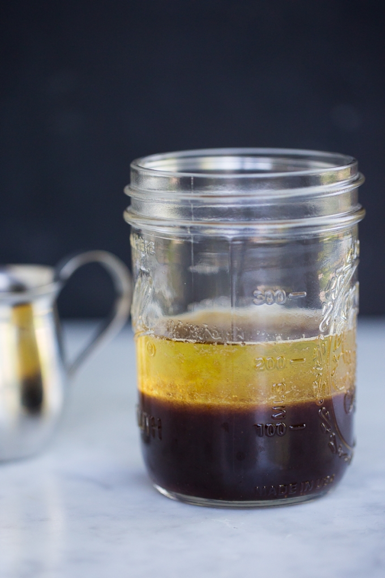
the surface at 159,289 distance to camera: 41.4 cm.
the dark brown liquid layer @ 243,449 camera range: 40.1 cm.
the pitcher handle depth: 51.0 cm.
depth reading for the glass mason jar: 39.9 cm.
